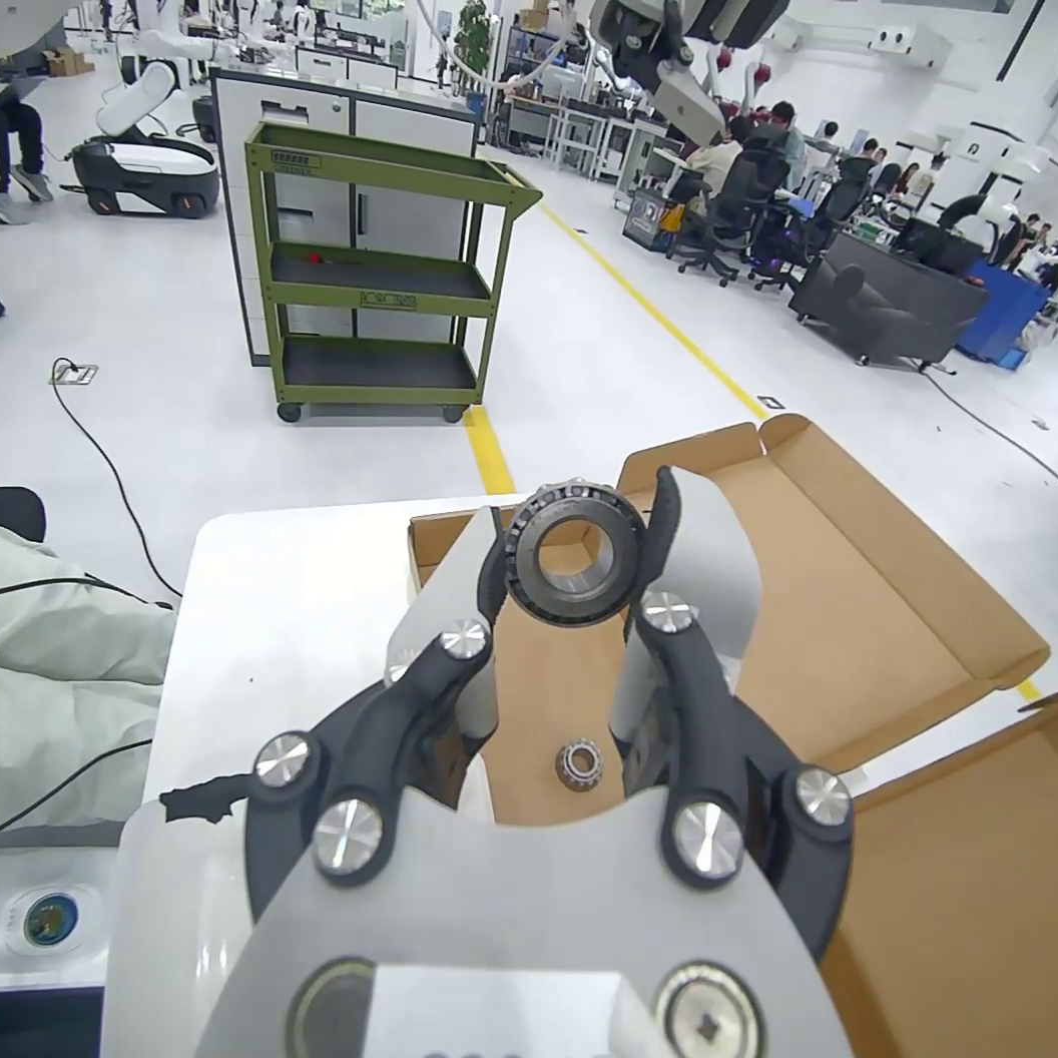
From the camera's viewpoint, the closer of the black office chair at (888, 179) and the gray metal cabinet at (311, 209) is the gray metal cabinet.
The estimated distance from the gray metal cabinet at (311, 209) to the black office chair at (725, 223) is 304.0 cm.
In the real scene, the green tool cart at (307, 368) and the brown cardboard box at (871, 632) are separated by 161.2 cm, point to point.
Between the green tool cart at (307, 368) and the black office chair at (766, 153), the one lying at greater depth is the black office chair.
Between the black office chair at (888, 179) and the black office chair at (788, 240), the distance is 70.4 cm.
